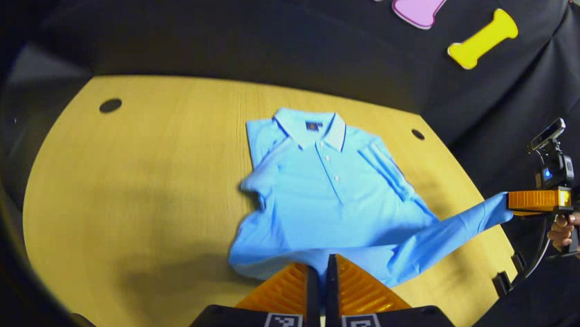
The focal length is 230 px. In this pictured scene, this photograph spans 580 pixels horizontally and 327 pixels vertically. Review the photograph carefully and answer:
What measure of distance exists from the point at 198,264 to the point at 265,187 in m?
0.155

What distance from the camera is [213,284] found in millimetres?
209

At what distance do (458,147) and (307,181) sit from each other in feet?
2.496

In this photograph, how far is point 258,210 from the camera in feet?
0.971

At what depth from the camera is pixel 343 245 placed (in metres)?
0.291

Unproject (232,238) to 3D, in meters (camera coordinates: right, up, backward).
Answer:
(-0.075, -0.105, -0.260)

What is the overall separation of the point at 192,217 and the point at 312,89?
1.546 feet

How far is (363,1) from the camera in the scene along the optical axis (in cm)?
30.3

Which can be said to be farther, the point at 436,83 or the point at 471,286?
the point at 436,83

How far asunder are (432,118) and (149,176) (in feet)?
2.992

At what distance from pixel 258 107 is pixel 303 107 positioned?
11.3cm

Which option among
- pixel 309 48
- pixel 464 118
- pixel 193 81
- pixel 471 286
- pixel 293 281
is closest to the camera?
pixel 293 281

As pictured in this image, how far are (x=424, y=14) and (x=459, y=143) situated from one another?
0.648 m

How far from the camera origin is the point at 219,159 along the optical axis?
13.70 inches

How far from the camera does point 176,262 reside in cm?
21.4

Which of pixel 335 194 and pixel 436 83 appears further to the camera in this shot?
pixel 436 83

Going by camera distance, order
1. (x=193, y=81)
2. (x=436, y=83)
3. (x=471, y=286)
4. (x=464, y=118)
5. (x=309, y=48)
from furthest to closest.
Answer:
(x=464, y=118)
(x=436, y=83)
(x=193, y=81)
(x=309, y=48)
(x=471, y=286)

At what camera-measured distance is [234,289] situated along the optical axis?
212 millimetres

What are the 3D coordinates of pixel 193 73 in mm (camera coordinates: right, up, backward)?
(-242, 239, -463)

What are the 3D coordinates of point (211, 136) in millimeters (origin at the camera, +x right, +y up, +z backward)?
(-141, 52, -379)

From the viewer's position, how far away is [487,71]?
476 millimetres

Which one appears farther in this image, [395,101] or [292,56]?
[395,101]

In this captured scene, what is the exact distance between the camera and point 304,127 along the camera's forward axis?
47.0 centimetres
